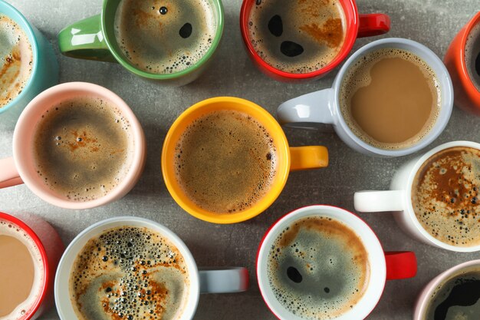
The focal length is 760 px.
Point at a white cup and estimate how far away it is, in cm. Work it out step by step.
Location: (332, 111)
Endpoints: (278, 120), (450, 84)
Apparent span = sqrt((450 - 278)^2 + (120 - 84)^2) = 176 px
Actual span ≈ 12.0 cm
Depth = focal length * actual span / apparent span = 760 * 12.0 / 176 = 51.8 cm
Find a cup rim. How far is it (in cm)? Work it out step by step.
Location: (44, 188)
Endpoints: (14, 133), (143, 159)
Apparent span = sqrt((143 - 14)^2 + (159 - 133)^2) = 132 px
Actual span ≈ 8.8 cm
Depth = focal length * actual span / apparent span = 760 * 8.8 / 132 = 50.7 cm
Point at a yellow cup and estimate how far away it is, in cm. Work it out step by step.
Location: (281, 149)
Endpoints: (162, 158), (327, 155)
Apparent span = sqrt((327 - 162)^2 + (158 - 155)^2) = 165 px
Actual span ≈ 11.3 cm
Depth = focal length * actual span / apparent span = 760 * 11.3 / 165 = 52.0 cm
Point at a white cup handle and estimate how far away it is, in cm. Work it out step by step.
Location: (379, 201)
Endpoints: (353, 202), (402, 200)
Apparent span = sqrt((402 - 353)^2 + (202 - 200)^2) = 49 px
Actual span ≈ 3.4 cm
Depth = focal length * actual span / apparent span = 760 * 3.4 / 49 = 52.7 cm
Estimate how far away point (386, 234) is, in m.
0.568
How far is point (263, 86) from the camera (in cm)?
57.1
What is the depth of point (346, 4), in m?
0.542
